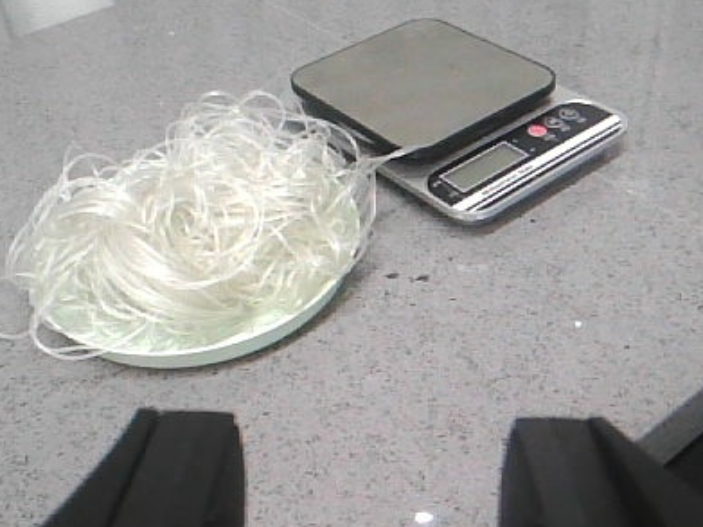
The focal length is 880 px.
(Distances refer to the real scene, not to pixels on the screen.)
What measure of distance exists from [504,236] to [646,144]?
0.13m

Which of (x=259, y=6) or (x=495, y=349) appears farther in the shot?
(x=259, y=6)

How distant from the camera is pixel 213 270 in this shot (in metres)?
0.43

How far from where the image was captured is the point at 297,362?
445mm

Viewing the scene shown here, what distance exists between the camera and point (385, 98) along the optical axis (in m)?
0.57

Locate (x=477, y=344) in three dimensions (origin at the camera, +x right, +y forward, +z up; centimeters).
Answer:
(6.4, 44.2, -4.1)

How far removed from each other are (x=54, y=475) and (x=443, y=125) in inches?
11.61

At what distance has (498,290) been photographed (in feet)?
1.55

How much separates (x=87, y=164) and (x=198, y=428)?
53.7cm

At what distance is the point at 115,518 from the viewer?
0.297 ft

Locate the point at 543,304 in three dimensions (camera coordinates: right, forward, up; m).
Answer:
(0.101, 0.459, -0.022)

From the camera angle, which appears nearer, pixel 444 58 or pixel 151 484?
pixel 151 484

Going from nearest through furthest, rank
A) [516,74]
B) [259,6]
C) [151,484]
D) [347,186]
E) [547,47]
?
[151,484] < [347,186] < [516,74] < [547,47] < [259,6]

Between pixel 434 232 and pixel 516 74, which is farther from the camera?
pixel 516 74

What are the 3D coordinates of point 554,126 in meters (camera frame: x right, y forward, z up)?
(0.128, 0.551, 0.086)

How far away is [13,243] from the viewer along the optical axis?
0.54 metres

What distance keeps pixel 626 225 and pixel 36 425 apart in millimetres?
333

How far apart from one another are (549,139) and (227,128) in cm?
19.8

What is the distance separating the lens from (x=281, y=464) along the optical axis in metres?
0.40

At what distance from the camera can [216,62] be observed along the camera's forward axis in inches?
28.19

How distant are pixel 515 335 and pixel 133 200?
0.20 m

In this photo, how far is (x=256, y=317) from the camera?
443mm

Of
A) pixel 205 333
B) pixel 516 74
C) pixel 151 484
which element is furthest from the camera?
pixel 516 74
